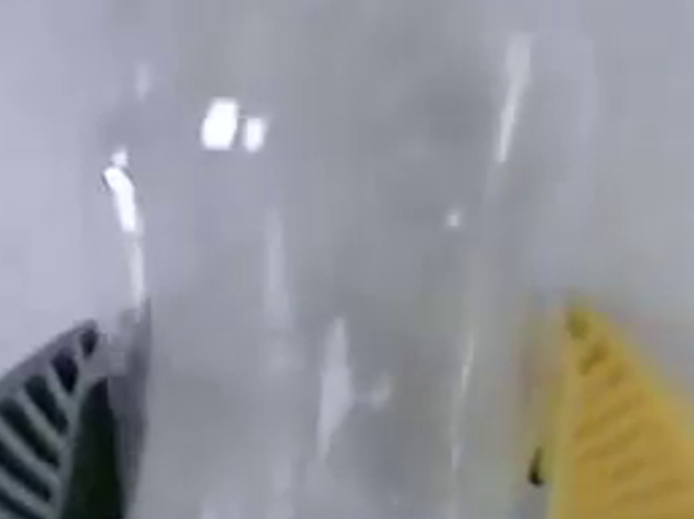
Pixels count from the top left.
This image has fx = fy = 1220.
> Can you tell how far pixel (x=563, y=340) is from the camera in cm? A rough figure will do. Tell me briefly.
It's about 13 cm away.
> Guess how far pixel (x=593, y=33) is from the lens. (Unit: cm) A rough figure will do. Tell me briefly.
Looks like 11 cm.
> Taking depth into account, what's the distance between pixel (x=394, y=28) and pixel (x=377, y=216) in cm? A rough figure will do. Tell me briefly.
Roughly 2 cm in a straight line.
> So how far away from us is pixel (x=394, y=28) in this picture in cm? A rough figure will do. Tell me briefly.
It's roughly 12 cm from the lens.
